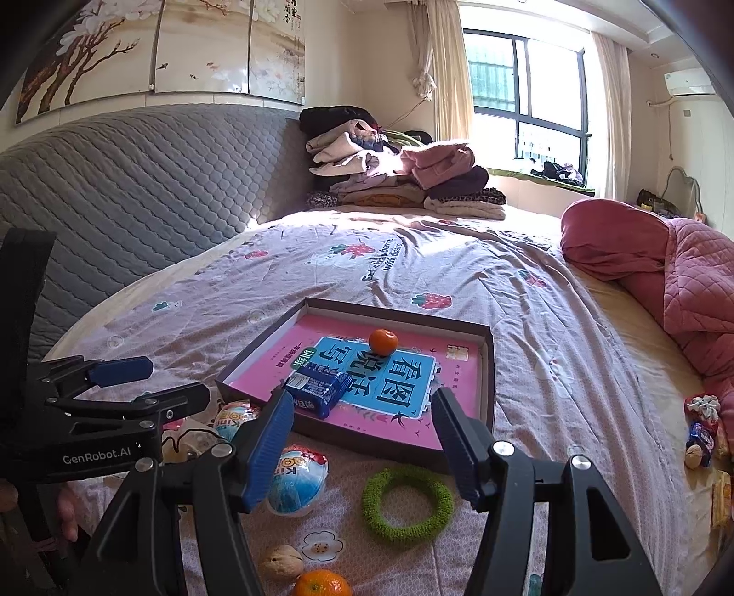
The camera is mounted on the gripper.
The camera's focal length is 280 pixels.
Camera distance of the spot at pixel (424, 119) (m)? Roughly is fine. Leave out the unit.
2.3
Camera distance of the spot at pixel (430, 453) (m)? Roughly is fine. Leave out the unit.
0.2
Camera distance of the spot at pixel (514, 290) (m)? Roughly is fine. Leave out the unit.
0.5
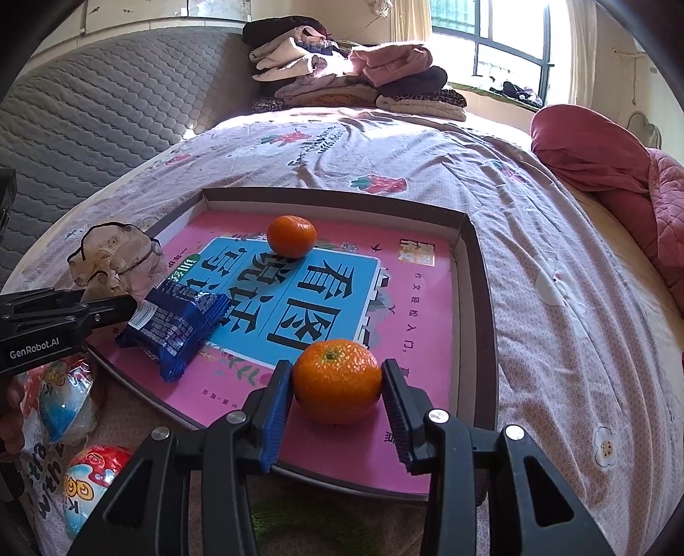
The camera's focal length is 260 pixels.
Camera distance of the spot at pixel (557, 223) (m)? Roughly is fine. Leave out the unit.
0.3
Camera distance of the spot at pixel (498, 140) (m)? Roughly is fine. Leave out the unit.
0.5
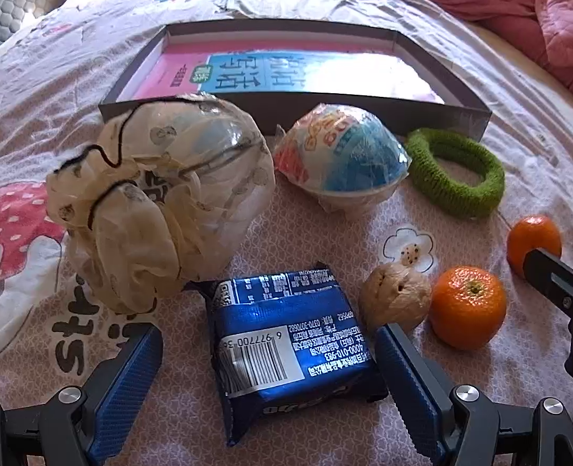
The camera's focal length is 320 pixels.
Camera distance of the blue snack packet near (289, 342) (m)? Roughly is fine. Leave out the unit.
0.1
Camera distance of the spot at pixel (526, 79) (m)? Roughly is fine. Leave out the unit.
0.4
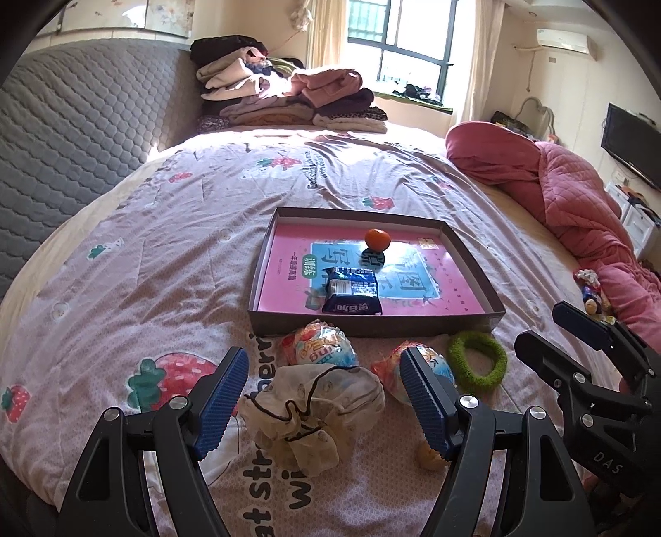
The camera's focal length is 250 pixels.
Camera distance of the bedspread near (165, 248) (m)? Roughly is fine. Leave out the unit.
0.3
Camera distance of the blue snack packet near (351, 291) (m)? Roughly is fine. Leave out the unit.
0.3
